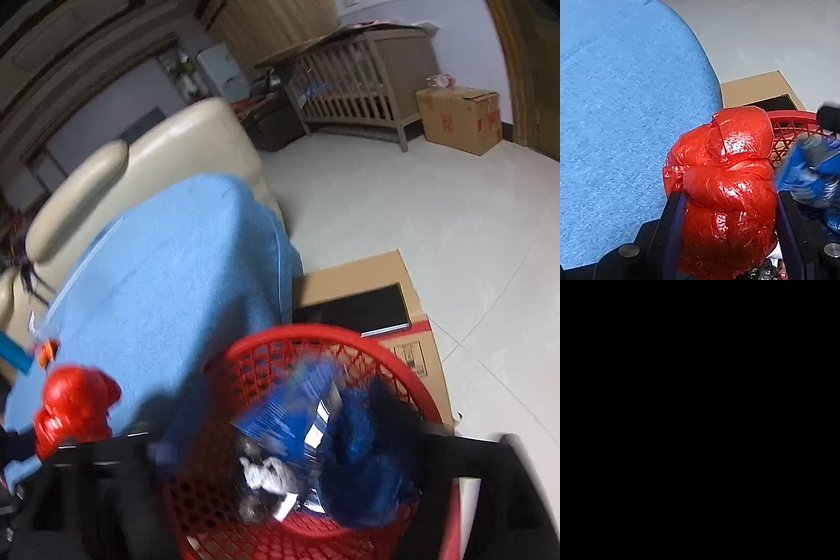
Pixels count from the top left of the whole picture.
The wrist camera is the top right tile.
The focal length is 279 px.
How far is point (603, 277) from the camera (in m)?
0.062
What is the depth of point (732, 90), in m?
0.505
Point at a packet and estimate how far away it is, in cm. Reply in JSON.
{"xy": [818, 166], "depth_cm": 21.3}
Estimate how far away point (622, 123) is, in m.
0.236
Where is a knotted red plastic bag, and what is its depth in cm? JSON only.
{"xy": [726, 193], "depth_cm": 10.2}
